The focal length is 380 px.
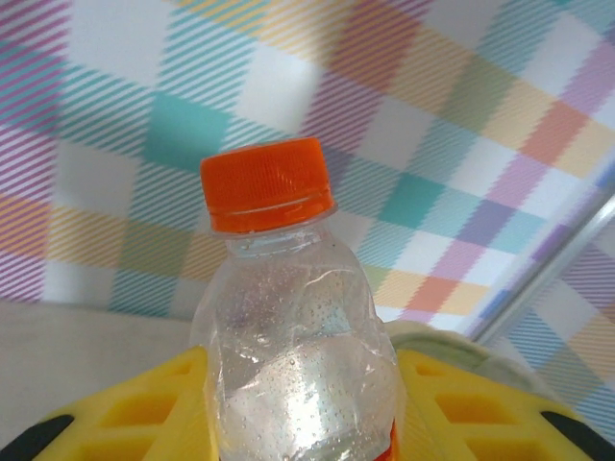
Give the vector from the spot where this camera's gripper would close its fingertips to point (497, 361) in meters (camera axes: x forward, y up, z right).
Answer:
(0.262, -0.088, 0.184)

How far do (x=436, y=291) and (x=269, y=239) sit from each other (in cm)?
71.9

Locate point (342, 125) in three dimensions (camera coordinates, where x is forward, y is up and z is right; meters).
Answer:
(0.491, 0.139, 0.053)

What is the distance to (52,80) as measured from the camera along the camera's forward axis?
38.3 centimetres

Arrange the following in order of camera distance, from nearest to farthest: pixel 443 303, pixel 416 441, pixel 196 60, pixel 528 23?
pixel 416 441
pixel 196 60
pixel 528 23
pixel 443 303

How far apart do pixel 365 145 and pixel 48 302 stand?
500mm

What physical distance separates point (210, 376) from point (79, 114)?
0.428 meters

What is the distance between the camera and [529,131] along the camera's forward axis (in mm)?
572

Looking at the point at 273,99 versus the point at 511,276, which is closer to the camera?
the point at 273,99

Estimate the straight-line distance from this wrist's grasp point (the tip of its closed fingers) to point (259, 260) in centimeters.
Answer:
3.0

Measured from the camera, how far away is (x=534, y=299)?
2.585 ft

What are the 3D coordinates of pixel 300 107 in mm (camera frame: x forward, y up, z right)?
(463, 153, -2)

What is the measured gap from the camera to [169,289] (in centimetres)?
57.7

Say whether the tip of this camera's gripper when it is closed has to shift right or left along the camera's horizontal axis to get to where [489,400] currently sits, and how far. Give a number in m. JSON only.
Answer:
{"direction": "right", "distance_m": 0.034}

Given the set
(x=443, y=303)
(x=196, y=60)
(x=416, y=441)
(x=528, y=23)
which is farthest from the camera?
(x=443, y=303)

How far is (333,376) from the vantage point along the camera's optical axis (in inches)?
3.38

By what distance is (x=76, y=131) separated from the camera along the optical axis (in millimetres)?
416

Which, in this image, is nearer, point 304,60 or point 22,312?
point 304,60

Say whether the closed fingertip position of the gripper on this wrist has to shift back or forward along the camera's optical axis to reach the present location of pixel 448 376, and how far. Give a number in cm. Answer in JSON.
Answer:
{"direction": "back", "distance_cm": 1.7}

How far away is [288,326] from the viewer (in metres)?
0.088

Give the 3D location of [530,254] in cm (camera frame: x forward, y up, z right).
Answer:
(75.4, -4.5, 46.1)

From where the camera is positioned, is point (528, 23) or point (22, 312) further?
point (22, 312)

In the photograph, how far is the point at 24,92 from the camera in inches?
15.10

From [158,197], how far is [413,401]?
47.2 cm

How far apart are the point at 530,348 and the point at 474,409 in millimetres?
867

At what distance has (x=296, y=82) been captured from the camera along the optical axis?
1.460 ft

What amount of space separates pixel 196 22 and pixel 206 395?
408 mm
